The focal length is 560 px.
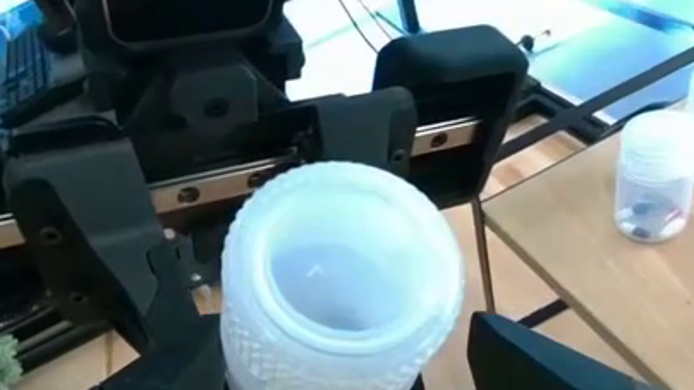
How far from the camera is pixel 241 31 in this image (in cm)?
14.8

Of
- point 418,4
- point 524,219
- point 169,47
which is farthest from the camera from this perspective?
point 418,4

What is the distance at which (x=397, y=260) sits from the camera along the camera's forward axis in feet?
0.293

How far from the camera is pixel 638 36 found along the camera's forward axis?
86.72 inches

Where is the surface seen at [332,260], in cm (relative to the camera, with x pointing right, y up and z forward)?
(-0.3, -1.1, 8.9)

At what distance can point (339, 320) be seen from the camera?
88 millimetres

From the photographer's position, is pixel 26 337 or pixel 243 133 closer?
pixel 243 133

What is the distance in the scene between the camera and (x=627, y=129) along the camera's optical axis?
0.936 ft

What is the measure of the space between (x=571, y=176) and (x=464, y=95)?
0.209 meters

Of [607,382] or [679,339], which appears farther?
[679,339]

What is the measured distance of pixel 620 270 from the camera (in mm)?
292

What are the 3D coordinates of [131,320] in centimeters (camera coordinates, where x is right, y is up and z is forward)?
(-5.0, -2.9, 12.4)

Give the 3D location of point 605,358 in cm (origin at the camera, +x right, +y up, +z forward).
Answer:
(18.8, -12.0, 41.2)

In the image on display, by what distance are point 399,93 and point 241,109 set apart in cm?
4.7

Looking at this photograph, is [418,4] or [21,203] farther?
[418,4]

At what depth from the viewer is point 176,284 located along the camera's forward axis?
12.3 centimetres

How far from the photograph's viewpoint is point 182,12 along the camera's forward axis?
0.139 m

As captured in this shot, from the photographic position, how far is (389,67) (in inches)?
6.66

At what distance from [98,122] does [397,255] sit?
8.6 centimetres

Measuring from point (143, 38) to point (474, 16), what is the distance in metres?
2.718

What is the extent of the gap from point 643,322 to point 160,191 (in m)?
0.233

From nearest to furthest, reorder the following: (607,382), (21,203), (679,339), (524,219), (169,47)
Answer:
(607,382)
(21,203)
(169,47)
(679,339)
(524,219)
